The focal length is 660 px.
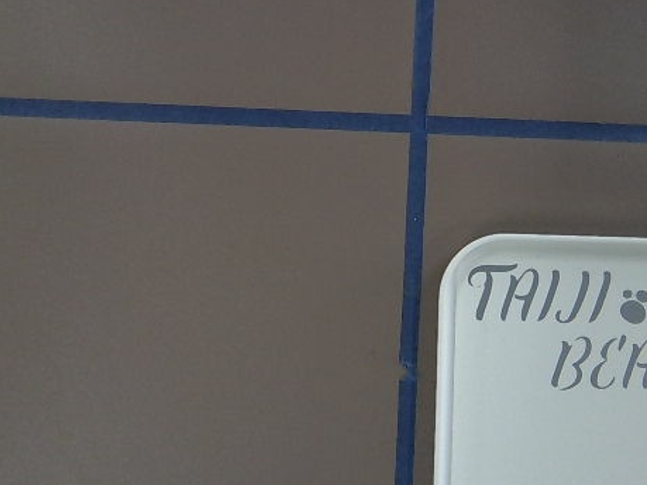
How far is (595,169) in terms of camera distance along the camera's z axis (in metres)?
0.358

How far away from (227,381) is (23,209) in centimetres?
14.7

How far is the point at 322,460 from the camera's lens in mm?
365

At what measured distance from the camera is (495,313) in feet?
1.179

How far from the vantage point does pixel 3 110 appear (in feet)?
1.186

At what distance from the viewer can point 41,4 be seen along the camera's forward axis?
0.359 metres

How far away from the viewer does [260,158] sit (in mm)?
360

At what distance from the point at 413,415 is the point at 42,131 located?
25.7 cm

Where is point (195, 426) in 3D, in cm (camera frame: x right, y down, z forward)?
(-7.1, 10.2, 36.6)

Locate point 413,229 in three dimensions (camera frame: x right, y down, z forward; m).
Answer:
(0.050, -0.007, 0.360)

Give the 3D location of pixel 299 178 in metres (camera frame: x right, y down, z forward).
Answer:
(-0.013, -0.035, 0.360)

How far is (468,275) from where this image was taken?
358mm

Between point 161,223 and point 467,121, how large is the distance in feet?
0.581

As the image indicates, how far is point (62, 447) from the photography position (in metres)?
0.367

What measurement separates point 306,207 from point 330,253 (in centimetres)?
2.8

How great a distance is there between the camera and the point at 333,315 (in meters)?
0.362

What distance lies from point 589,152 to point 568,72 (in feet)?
0.150

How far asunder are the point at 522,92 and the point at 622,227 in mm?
93
